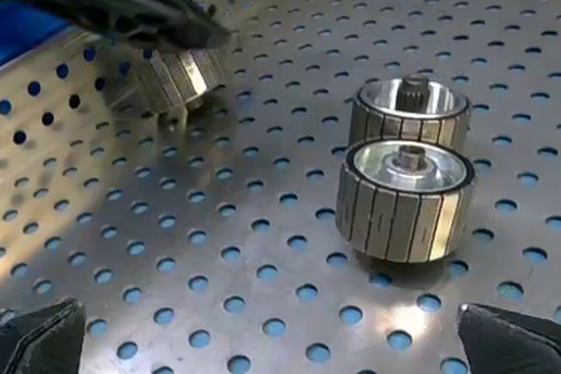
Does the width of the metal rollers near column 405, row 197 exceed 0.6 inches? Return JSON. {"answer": true}
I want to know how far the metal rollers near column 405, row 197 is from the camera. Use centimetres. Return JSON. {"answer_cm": 14.8}
